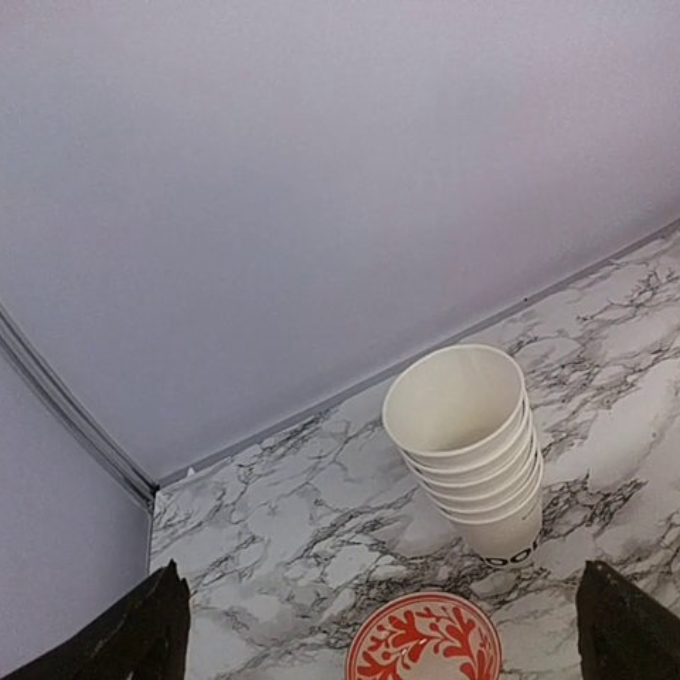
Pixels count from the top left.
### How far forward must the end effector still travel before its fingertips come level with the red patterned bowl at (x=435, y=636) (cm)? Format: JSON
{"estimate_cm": 14.4}

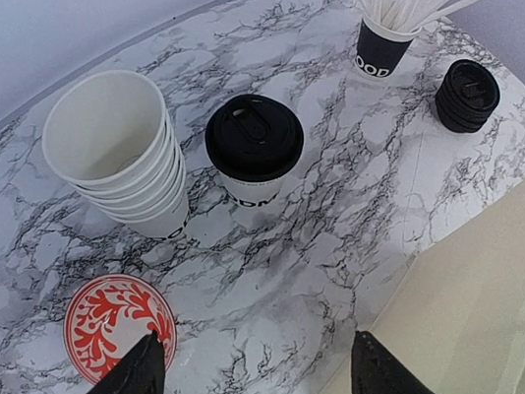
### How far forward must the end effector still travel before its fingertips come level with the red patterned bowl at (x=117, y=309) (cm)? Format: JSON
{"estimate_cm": 16.3}

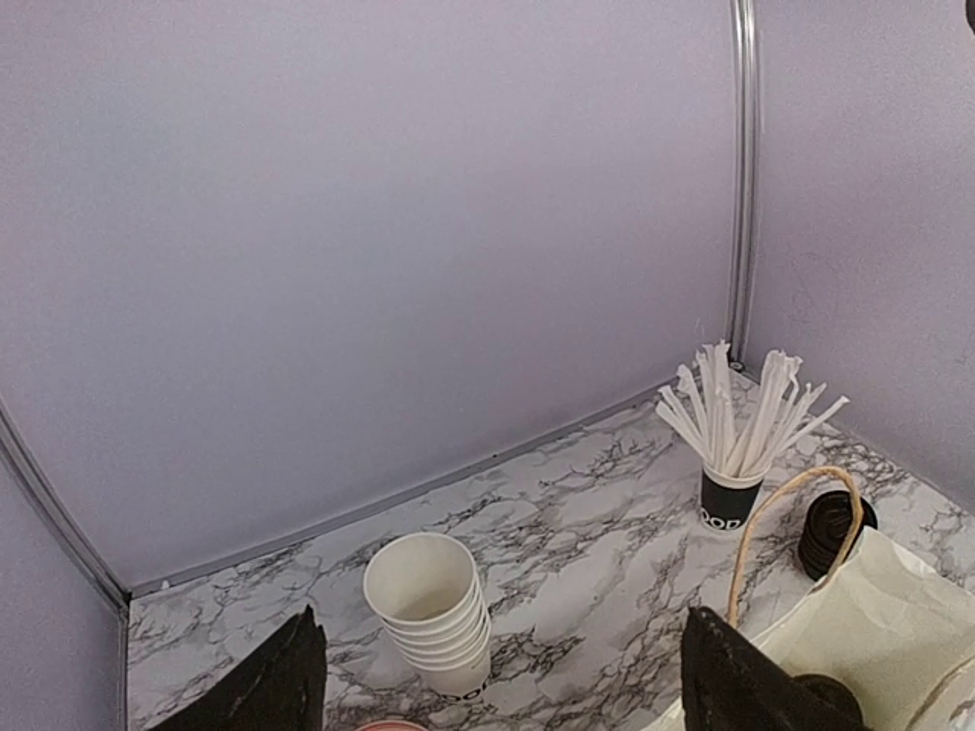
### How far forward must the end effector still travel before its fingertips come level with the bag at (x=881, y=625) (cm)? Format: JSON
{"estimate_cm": 9.9}

